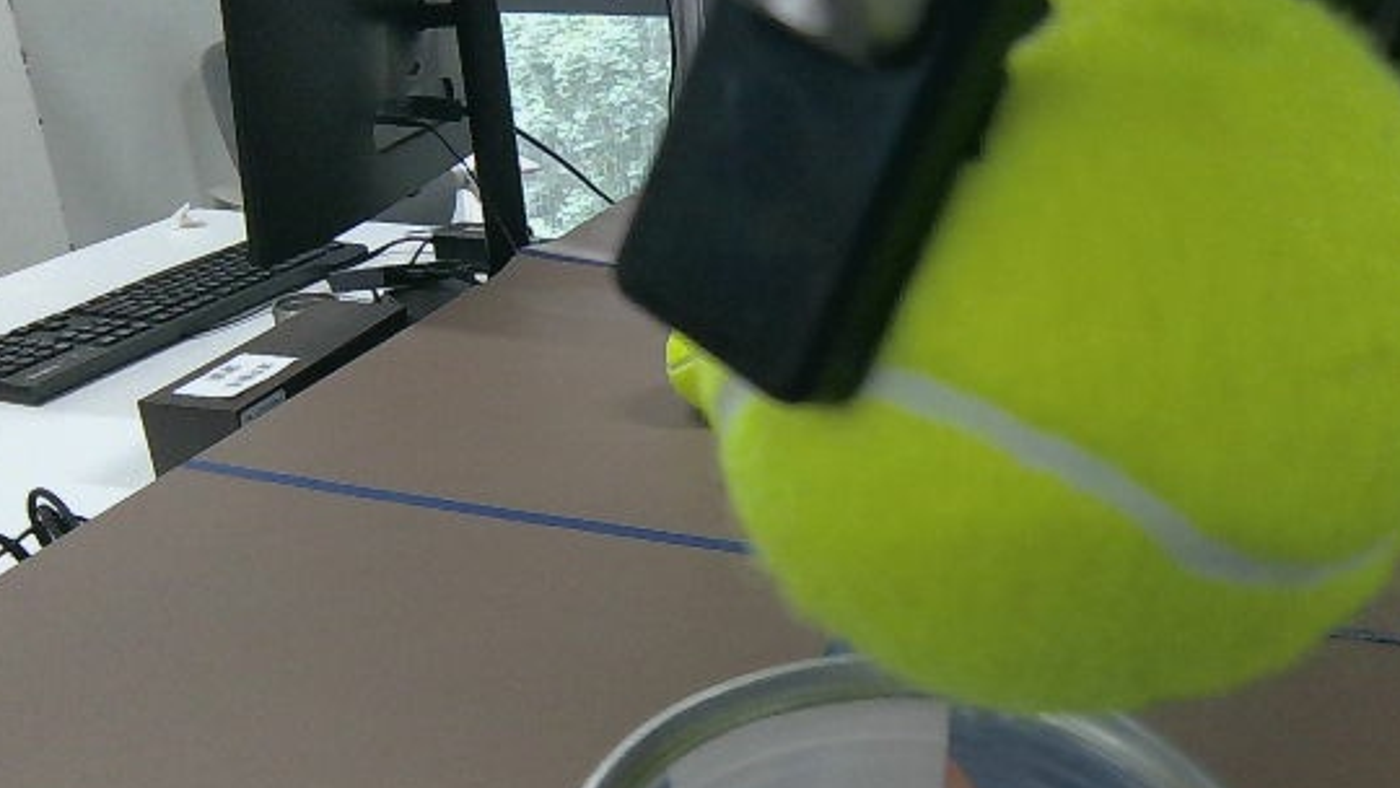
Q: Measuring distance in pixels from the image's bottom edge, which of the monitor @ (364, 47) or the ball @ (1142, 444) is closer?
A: The ball
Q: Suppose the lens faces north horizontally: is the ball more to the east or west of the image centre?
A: East
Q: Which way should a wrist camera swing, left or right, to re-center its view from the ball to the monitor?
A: Left
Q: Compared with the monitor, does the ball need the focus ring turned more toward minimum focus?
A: Yes
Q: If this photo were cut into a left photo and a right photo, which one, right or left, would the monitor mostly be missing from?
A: Right
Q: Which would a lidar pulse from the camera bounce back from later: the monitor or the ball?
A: The monitor
